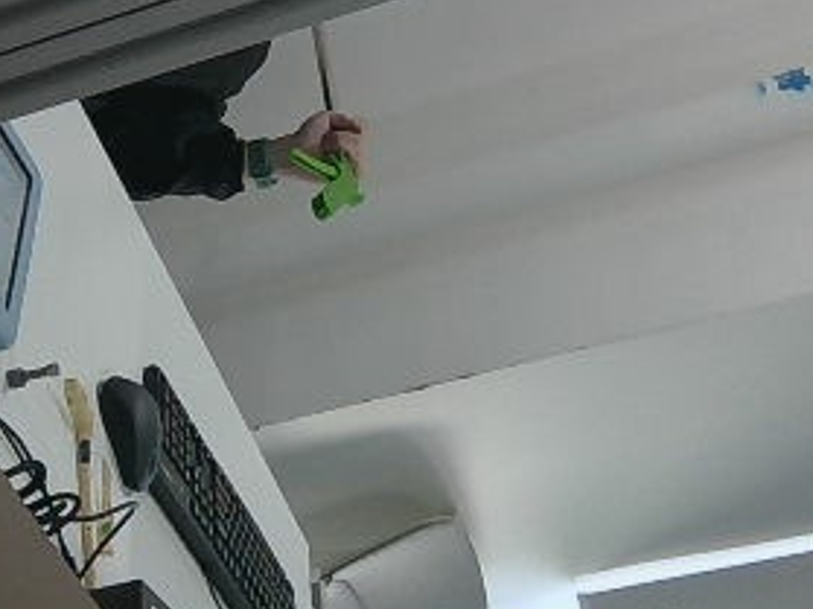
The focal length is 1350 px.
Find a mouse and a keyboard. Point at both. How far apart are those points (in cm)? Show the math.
Mouse: pixel (129, 409), depth: about 123.4 cm
Keyboard: pixel (193, 493), depth: about 138.4 cm
Gap in the image plane: about 10.9 cm
Depth gap = 138.4 - 123.4 = 15.0 cm
Straight-line distance = sqrt(gap in the image plane^2 + depth gap^2) = sqrt(10.9^2 + 15.0^2) = 18.5 cm
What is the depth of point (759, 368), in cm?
244.4
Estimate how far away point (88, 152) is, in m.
1.393
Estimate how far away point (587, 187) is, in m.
2.588
